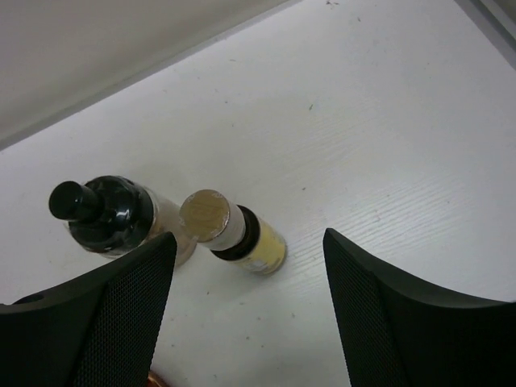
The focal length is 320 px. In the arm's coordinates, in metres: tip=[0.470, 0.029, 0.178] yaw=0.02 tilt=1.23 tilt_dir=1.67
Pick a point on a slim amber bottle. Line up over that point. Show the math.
Slim amber bottle: pixel (235, 235)
Spot straight below the gripper: (294, 273)
Offset right in the picture ≈ -0.013 m
Offset up in the picture ≈ 0.006 m
Picture right, in the arm's axes = (cos(yaw), sin(yaw)) = (cos(0.02), sin(0.02)) = (1.000, 0.020)
Picture up, in the arm's axes = (-sin(yaw), cos(yaw)) = (-0.020, 1.000)
Move = offset right · picture right + offset up · picture up = -0.013 · (1.000, 0.020) + 0.006 · (-0.020, 1.000) = (-0.013, 0.006) m
Goal = tip + move = (0.470, 0.029) + (-0.013, 0.006) = (0.457, 0.035) m
Distance to move = √((-0.013)² + 0.006²) = 0.014 m
Lined up already (within 0.02 m)? 0.014 < 0.02, so yes
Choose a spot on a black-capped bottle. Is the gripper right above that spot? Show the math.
Black-capped bottle: pixel (109, 216)
Spot straight below the gripper: (294, 273)
Offset right in the picture ≈ -0.109 m
Offset up in the picture ≈ 0.029 m
Picture right, in the arm's axes = (cos(yaw), sin(yaw)) = (cos(0.02), sin(0.02)) = (1.000, 0.020)
Picture up, in the arm's axes = (-sin(yaw), cos(yaw)) = (-0.020, 1.000)
Move = offset right · picture right + offset up · picture up = -0.109 · (1.000, 0.020) + 0.029 · (-0.020, 1.000) = (-0.110, 0.027) m
Goal = tip + move = (0.470, 0.029) + (-0.110, 0.027) = (0.360, 0.056) m
Distance to move = √((-0.110)² + 0.027²) = 0.113 m
Lined up (within 0.02 m)? 0.113 ≥ 0.02, so no
